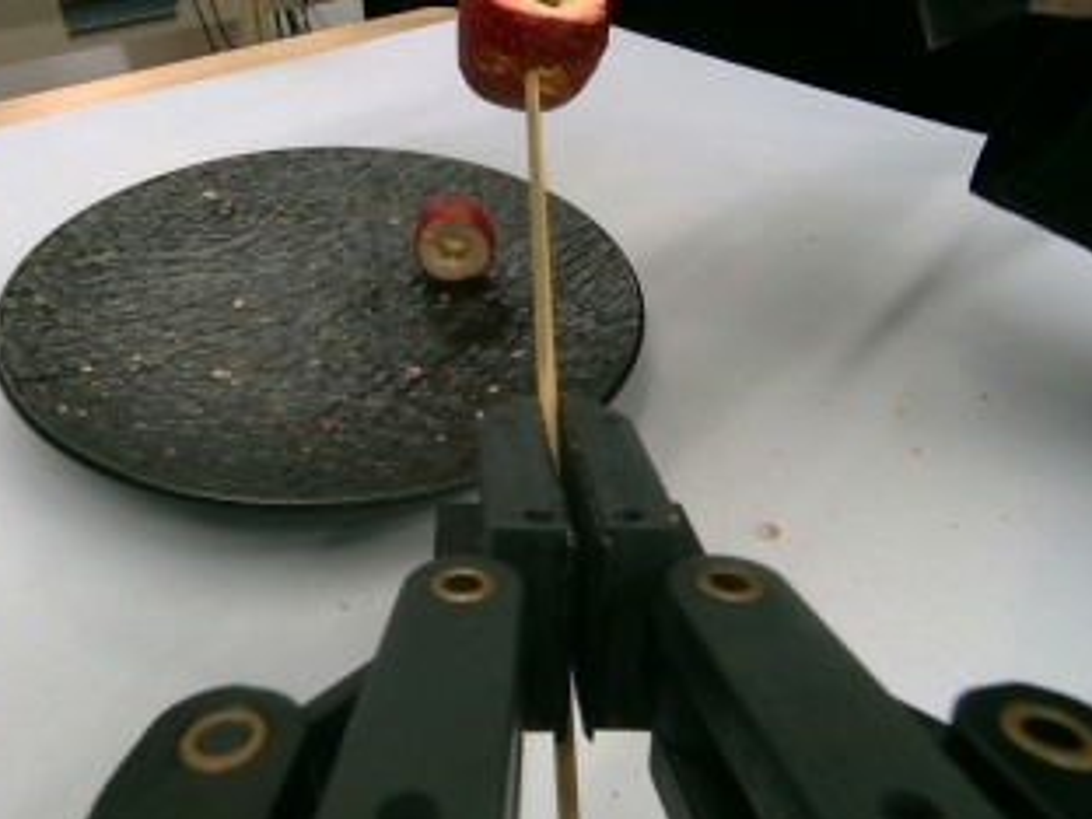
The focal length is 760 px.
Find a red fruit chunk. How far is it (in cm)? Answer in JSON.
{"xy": [523, 36], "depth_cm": 16.4}
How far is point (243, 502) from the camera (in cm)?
18.1
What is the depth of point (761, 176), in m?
0.39
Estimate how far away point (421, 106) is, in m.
0.44
